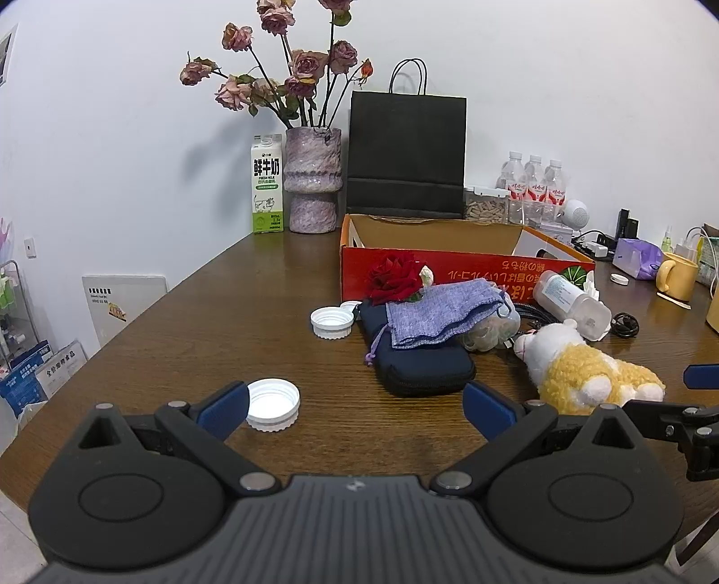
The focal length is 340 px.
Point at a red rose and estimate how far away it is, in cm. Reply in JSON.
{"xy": [393, 280], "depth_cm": 30.3}
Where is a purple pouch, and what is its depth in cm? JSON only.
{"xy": [640, 258], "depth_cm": 52.6}
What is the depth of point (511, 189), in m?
0.717
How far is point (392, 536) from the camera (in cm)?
4.5
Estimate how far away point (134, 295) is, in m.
0.952
